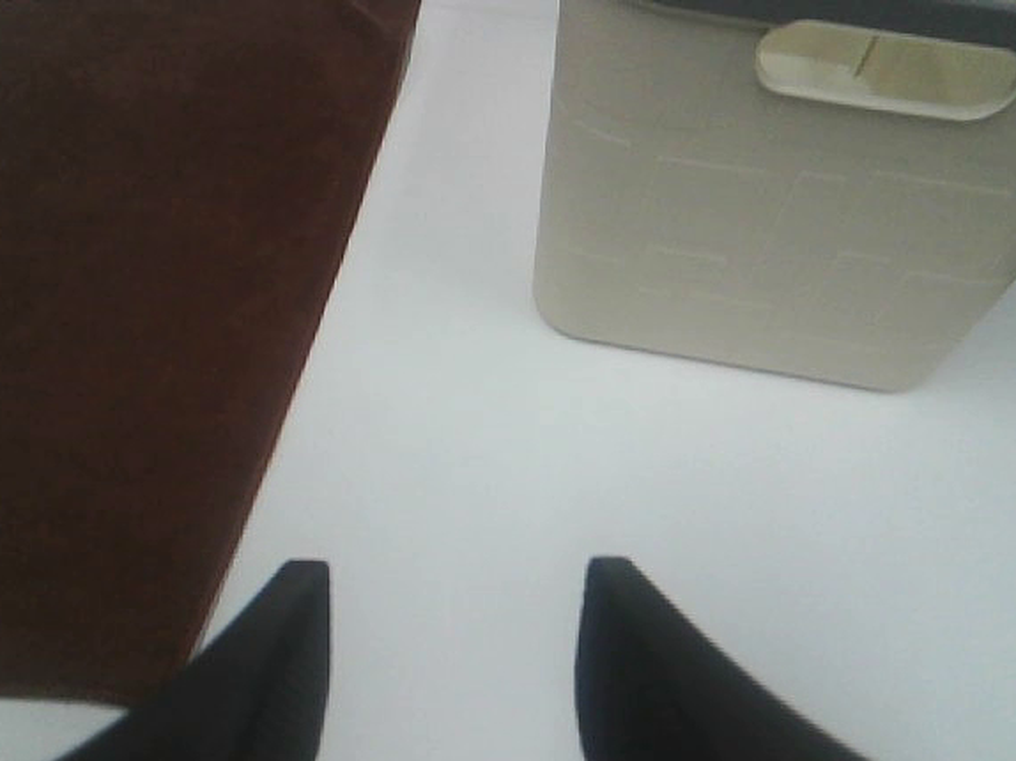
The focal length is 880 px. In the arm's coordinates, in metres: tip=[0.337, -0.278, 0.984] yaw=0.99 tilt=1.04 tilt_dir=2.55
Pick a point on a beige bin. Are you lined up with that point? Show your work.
Beige bin: pixel (774, 213)
Spot straight below the gripper: below the picture
Offset right in the picture ≈ 0.140 m
Offset up in the picture ≈ 0.238 m
Picture right, in the arm's axes = (cos(yaw), sin(yaw)) = (cos(0.99), sin(0.99)) = (0.549, 0.836)
Picture up, in the arm's axes = (-sin(yaw), cos(yaw)) = (-0.836, 0.549)
Move = offset right * picture right + offset up * picture up = 0.140 * (0.549, 0.836) + 0.238 * (-0.836, 0.549) = (-0.122, 0.248) m
Target = tip + move = (0.337, -0.278) + (-0.122, 0.248) = (0.215, -0.030) m
Distance to move = sqrt((-0.122)^2 + 0.248^2) = 0.276 m
Lined up (within 0.02 m)? 0.276 >= 0.02, so no
